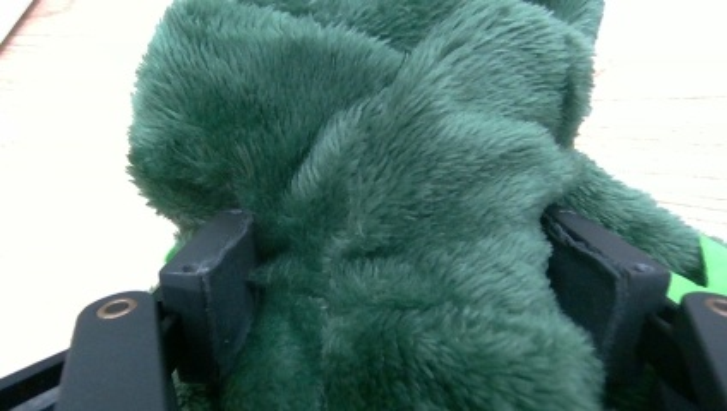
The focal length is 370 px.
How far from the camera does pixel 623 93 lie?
12.9cm

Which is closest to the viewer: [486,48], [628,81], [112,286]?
[486,48]

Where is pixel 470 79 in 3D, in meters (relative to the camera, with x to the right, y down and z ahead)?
(0.020, -0.024, 0.070)

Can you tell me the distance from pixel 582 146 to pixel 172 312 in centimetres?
12.5

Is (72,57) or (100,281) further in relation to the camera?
(72,57)

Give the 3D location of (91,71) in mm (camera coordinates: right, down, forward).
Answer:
(-100, -50, 137)

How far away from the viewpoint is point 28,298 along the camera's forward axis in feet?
0.346

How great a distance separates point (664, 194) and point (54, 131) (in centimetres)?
20.1

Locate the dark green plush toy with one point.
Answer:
(403, 223)

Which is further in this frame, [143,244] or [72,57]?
[72,57]

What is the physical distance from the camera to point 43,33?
14.5 cm

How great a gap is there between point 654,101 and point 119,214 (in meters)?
0.180

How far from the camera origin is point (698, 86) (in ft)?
0.424

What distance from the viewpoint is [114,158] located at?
0.402 feet

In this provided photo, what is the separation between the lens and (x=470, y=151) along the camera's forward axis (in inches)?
2.67

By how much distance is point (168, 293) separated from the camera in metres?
0.064

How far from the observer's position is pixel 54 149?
12.4 cm

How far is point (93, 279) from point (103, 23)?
0.343 ft
